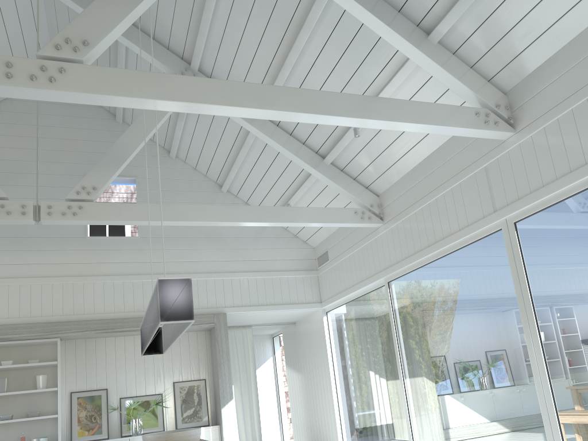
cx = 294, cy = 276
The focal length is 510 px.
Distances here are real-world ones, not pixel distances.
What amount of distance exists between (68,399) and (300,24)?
18.9 feet

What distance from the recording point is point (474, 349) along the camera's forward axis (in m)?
5.03

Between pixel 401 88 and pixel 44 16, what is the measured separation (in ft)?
16.3

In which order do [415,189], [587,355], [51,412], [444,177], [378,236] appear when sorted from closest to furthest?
[587,355] < [444,177] < [415,189] < [378,236] < [51,412]

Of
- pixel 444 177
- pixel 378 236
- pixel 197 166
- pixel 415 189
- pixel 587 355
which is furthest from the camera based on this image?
pixel 197 166

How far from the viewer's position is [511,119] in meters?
4.43

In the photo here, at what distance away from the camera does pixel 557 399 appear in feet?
13.5

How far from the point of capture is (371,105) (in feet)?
12.9

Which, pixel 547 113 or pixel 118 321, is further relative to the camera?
pixel 118 321

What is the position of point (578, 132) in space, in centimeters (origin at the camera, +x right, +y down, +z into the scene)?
(215, -109, 383)

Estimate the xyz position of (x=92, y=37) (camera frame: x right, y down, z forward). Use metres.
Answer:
(-1.32, -1.55, 3.30)

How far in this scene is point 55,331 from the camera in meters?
6.94

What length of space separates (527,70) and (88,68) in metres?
3.43

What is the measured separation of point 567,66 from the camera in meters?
3.90

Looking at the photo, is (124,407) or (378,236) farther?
(124,407)

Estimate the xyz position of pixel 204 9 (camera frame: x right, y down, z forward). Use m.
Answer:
(-0.93, -2.75, 5.23)

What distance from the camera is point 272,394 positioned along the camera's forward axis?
10966 millimetres

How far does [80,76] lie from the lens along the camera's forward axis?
10.5ft

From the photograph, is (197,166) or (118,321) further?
(197,166)

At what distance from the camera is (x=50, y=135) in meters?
7.65

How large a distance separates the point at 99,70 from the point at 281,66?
2.68m

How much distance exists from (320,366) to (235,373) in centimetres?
158

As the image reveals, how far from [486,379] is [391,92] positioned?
295 centimetres
